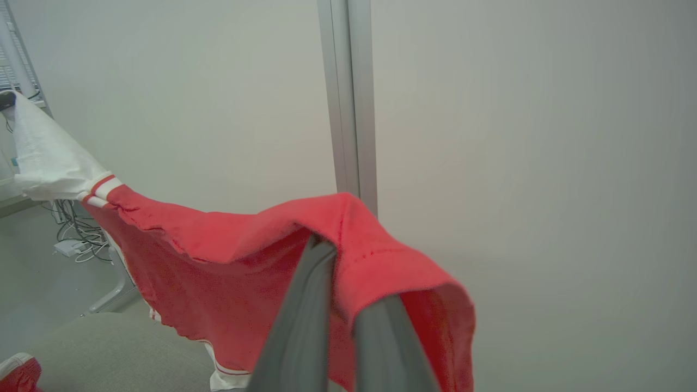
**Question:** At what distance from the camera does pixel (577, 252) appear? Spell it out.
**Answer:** Thirty-two centimetres

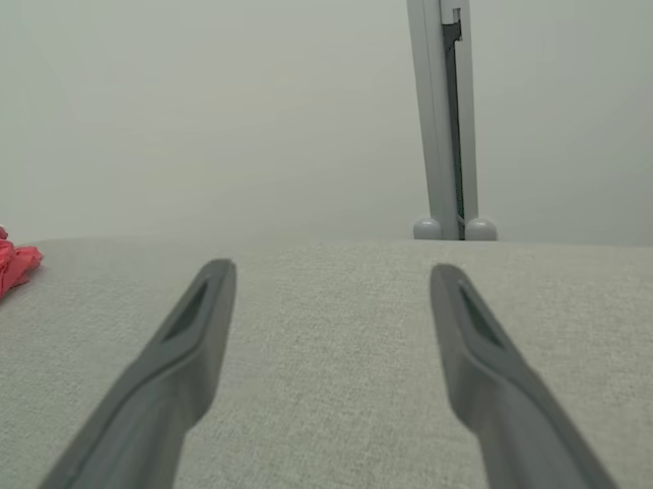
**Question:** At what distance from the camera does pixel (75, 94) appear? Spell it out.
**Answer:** Eighty-two centimetres

